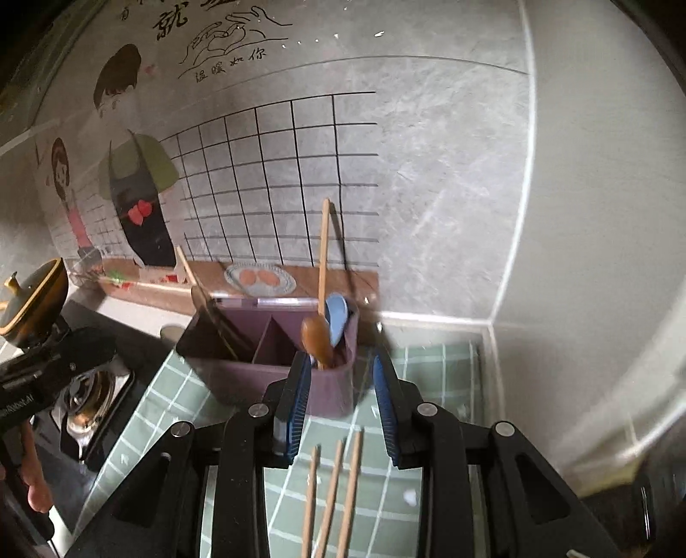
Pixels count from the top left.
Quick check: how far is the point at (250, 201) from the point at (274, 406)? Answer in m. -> Approx. 0.259 meters.
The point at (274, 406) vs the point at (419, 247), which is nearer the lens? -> The point at (274, 406).
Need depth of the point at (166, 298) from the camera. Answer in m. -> Approx. 0.436 meters.
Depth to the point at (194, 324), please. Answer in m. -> Approx. 0.268 meters.
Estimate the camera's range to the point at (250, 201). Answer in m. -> Approx. 0.280 meters.
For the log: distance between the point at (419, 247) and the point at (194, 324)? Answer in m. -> Approx. 0.264 meters.
